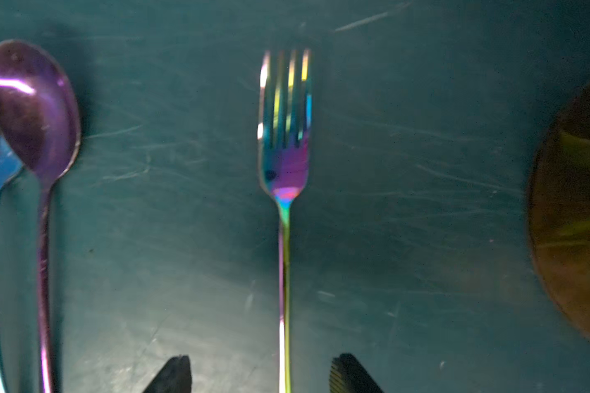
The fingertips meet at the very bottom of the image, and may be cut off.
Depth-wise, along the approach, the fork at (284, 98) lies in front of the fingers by 9 centimetres.
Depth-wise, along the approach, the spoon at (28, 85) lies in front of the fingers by 7 centimetres.
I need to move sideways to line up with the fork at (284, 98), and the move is 1 centimetre right.
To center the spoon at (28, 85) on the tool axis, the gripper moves 10 centimetres left and 8 centimetres up.
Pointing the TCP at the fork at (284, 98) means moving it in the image up.
